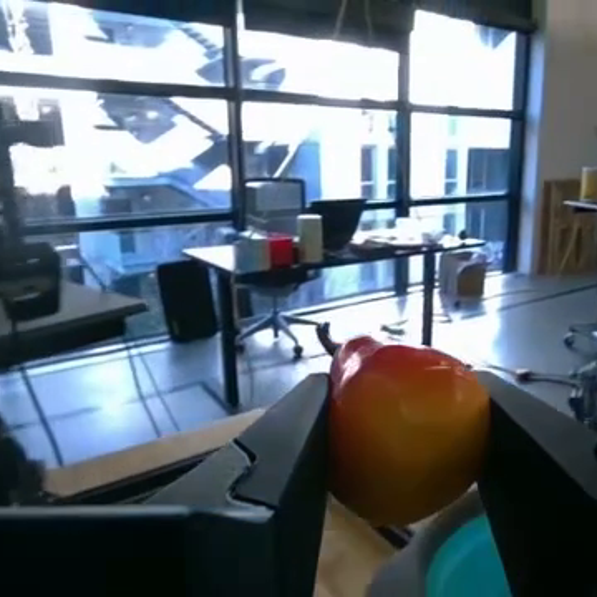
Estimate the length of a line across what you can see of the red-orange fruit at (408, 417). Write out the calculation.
Actual size ≈ 2.9 cm
Opposite edges: (408, 345), (408, 523)
Size in pixels = 523 - 345 = 178 px
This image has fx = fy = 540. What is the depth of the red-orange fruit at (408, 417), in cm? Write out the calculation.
Depth = focal length · actual size / size in pixels = 540 · 2.9 / 178 = 8.8 cm
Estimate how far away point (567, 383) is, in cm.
314.8
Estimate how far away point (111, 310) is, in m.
1.016
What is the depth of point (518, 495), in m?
0.079
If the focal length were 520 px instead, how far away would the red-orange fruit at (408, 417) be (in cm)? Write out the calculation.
Depth = focal length · actual size / size in pixels = 520 · 2.9 / 178 = 8.5 cm
